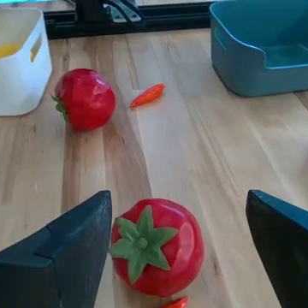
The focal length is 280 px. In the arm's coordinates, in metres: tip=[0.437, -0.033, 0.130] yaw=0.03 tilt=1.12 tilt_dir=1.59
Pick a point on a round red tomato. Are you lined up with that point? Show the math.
Round red tomato: at (157, 244)
Spot straight below the gripper: (173, 283)
Gap right in the picture ~ -0.010 m
Gap up in the picture ~ 0.018 m
Picture right, in the arm's axes = (cos(yaw), sin(yaw)) = (cos(0.03), sin(0.03)) = (1.000, 0.030)
Picture up, in the arm's axes = (-sin(yaw), cos(yaw)) = (-0.030, 1.000)
Move = gap right * picture right + gap up * picture up = -0.010 * (1.000, 0.030) + 0.018 * (-0.030, 1.000) = (-0.011, 0.018) m
Target = tip + move = (0.437, -0.033) + (-0.011, 0.018) = (0.426, -0.015) m
Distance to move = sqrt((-0.011)**2 + 0.018**2) = 0.021 m
Lined up (within 0.02 m)? 0.021 >= 0.02, so no
